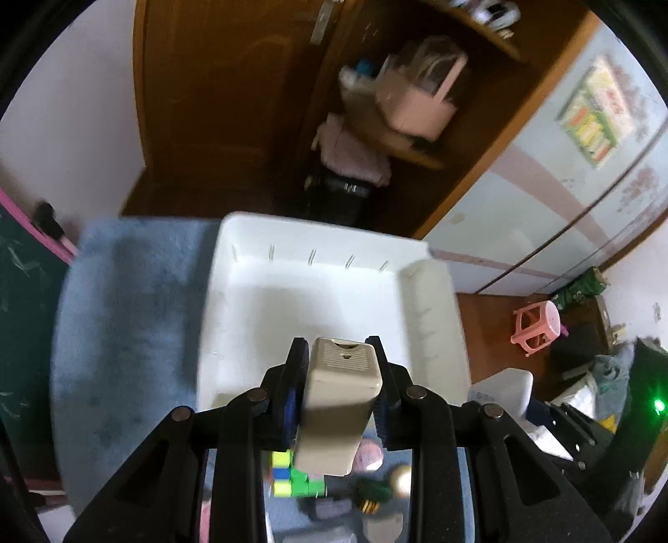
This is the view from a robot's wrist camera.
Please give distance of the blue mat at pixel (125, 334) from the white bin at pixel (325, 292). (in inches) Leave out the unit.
12.1
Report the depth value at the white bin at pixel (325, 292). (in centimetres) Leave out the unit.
38.6
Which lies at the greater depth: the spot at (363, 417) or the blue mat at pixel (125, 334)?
blue mat at pixel (125, 334)
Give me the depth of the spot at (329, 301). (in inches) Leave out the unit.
15.0
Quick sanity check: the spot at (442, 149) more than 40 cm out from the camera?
Yes.
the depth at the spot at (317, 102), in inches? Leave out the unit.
36.8
